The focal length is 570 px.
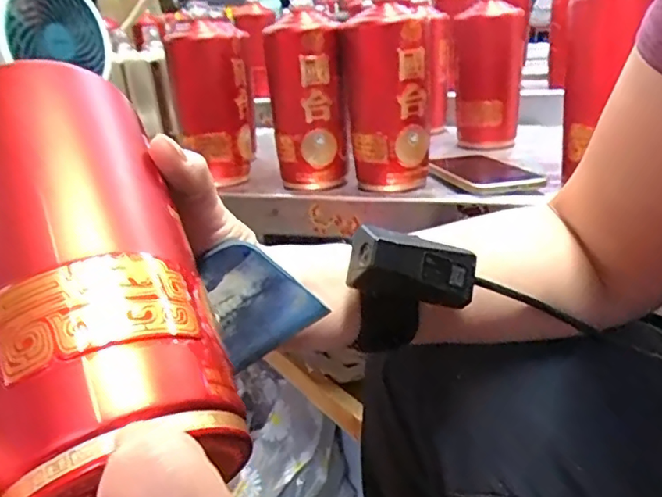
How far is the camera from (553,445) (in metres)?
0.354

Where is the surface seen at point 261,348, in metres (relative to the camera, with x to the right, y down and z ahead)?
(-0.035, 0.050, 0.289)

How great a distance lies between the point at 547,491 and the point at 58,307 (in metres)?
0.314

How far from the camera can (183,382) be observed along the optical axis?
0.166m

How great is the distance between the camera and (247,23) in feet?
3.914

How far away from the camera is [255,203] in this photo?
57.8 cm

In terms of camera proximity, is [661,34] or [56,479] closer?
[56,479]

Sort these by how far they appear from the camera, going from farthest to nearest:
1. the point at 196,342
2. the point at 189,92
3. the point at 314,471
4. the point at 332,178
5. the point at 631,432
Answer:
the point at 314,471 → the point at 189,92 → the point at 332,178 → the point at 631,432 → the point at 196,342

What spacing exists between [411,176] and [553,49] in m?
0.552

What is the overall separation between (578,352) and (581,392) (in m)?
0.025

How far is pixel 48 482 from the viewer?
144 millimetres

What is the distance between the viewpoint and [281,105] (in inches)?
24.84

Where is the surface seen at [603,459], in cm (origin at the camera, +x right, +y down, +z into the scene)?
(16.6, 12.9, 35.0)

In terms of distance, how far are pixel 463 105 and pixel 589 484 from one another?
1.717 ft

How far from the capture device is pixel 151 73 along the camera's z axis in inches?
37.12

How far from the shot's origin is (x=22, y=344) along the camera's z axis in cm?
15.8

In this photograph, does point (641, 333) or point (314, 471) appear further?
point (314, 471)

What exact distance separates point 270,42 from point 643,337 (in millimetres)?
457

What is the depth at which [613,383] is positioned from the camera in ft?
1.175

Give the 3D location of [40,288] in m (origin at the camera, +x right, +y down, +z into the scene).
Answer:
(-0.084, 0.012, 0.167)

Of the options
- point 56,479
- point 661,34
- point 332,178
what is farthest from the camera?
point 332,178

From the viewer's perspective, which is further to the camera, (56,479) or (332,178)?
(332,178)

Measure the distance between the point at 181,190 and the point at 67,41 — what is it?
727 mm
